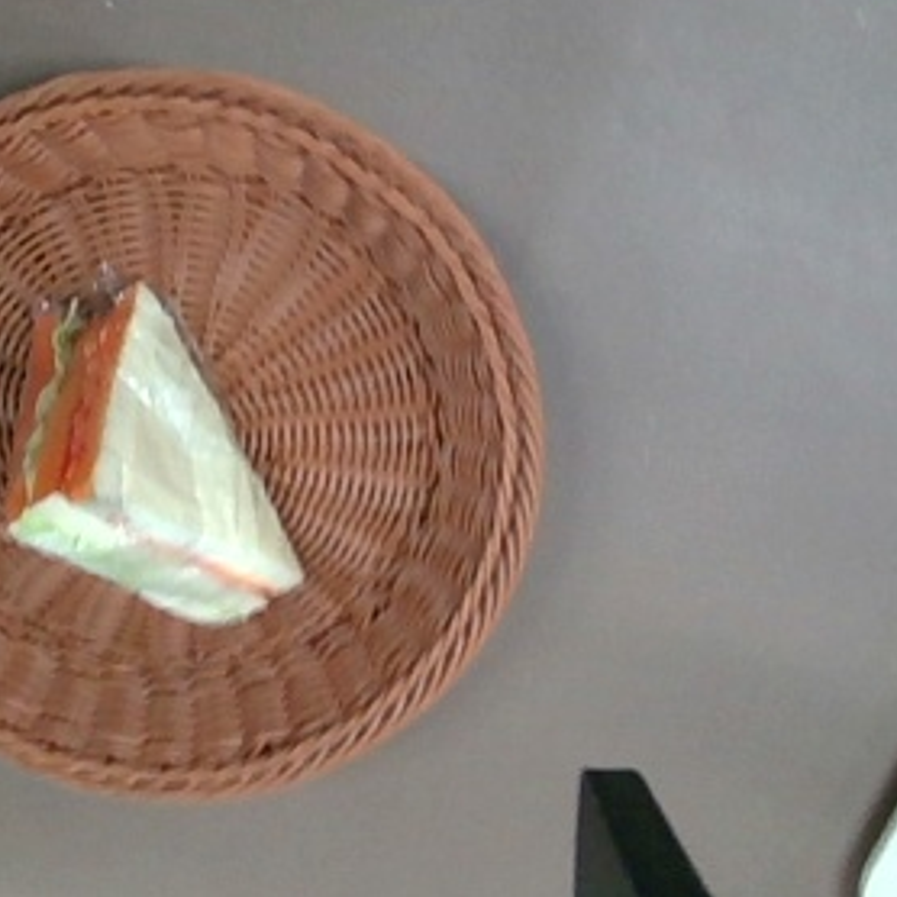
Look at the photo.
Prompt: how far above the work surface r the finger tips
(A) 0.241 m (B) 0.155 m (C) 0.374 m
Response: C

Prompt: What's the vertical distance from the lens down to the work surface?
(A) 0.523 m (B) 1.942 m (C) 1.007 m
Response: A

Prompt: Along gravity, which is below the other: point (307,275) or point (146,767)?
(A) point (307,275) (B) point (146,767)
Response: A

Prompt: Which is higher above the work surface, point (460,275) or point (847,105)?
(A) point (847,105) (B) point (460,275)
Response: B

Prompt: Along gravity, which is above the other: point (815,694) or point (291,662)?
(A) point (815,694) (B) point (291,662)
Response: B

